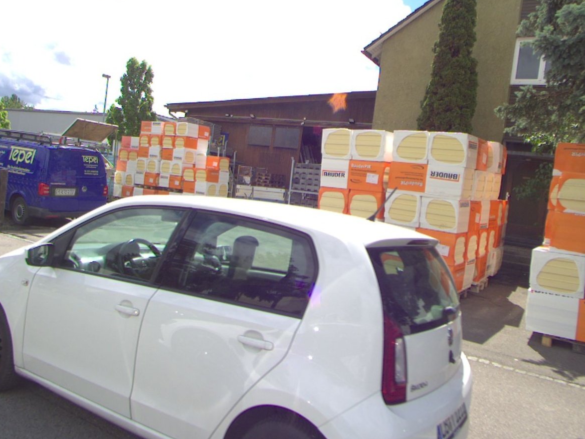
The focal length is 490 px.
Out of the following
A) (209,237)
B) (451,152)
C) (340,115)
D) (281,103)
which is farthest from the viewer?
(281,103)

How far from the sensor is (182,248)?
2624 mm

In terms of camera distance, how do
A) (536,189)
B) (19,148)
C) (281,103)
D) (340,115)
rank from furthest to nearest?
1. (281,103)
2. (340,115)
3. (19,148)
4. (536,189)

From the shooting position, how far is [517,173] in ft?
45.6

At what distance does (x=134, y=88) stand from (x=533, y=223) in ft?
107

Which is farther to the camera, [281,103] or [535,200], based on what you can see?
[281,103]

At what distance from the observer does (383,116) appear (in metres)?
15.8

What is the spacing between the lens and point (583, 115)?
7.04 meters

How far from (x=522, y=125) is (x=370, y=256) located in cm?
651

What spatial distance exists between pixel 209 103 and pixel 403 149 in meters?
19.9

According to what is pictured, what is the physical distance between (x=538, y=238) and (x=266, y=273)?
12.0 m

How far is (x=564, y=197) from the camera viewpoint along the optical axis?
598 cm

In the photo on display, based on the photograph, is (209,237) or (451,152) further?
(451,152)

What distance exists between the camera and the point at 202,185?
18049mm

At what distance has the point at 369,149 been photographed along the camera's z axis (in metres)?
8.09

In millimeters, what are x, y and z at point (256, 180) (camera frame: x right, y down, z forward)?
(-1717, -1783, 23208)

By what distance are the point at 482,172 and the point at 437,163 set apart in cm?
92

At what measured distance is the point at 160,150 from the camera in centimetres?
1913

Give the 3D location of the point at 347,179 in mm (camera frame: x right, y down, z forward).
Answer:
(935, -659, 8366)

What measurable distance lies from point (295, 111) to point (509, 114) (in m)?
17.3

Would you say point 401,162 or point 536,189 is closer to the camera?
point 401,162

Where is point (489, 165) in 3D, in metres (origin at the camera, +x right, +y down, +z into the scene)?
(3.34, -0.88, 8.23)

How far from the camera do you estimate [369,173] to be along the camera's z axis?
8.13 metres
